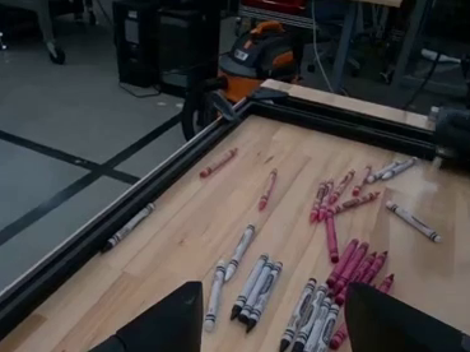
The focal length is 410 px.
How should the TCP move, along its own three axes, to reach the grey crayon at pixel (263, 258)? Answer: Right by 0.7 cm; down by 11.3 cm; forward by 28.7 cm.
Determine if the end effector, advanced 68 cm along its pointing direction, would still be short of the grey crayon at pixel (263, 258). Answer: Nope.
